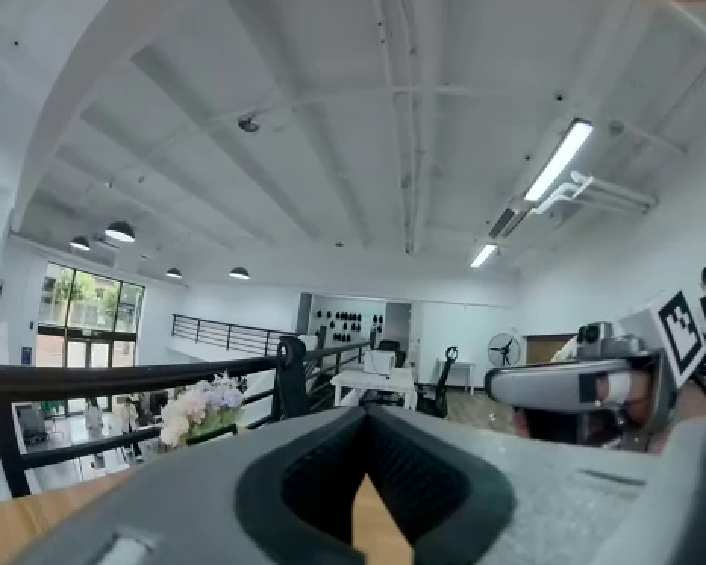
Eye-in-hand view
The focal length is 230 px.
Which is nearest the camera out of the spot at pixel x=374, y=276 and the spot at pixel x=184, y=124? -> the spot at pixel x=184, y=124
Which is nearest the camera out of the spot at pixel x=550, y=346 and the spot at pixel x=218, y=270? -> the spot at pixel x=550, y=346
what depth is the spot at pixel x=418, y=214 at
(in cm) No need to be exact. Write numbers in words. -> four hundred six centimetres
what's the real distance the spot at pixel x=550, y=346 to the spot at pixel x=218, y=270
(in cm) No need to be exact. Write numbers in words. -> eight hundred seventy-six centimetres
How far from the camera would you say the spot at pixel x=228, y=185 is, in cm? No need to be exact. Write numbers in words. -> three hundred eighty-eight centimetres
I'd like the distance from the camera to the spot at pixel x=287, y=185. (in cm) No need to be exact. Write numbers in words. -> three hundred ninety-six centimetres
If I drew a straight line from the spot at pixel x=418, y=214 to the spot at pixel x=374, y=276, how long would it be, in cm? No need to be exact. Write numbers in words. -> two hundred twenty-nine centimetres
